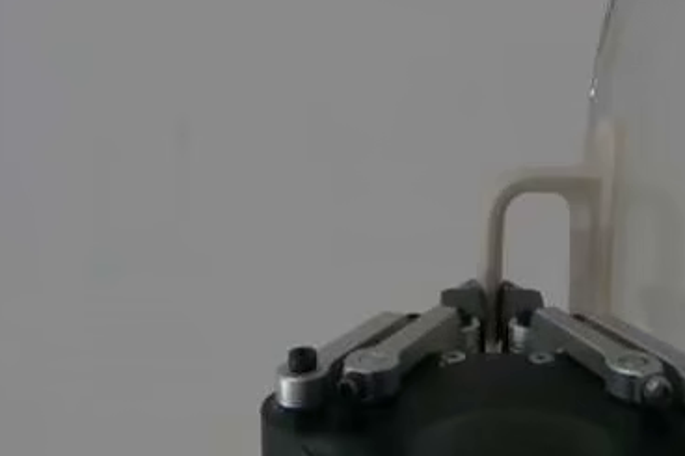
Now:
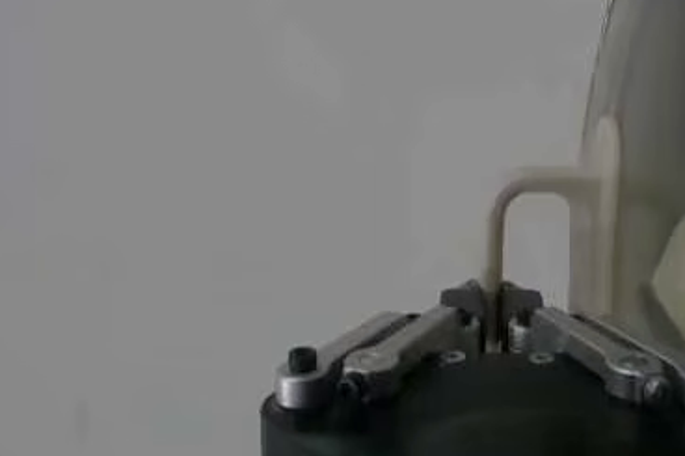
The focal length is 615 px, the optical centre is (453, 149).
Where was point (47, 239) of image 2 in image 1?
out of view
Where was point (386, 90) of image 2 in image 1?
out of view
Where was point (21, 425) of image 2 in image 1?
[123, 128]
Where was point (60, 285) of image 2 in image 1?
out of view
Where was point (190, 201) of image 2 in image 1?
out of view
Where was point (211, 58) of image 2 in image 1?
out of view
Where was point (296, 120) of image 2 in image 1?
out of view
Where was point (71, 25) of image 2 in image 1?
out of view
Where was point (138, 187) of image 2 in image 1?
out of view
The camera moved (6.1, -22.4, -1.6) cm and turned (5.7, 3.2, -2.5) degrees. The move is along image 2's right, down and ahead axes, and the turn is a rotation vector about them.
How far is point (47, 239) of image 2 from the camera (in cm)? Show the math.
Match in image 1: out of view, so can't triangulate
Estimated depth ≈ 53.0 cm
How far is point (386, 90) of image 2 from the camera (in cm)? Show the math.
Match in image 1: out of view, so can't triangulate
Estimated depth ≈ 54.2 cm
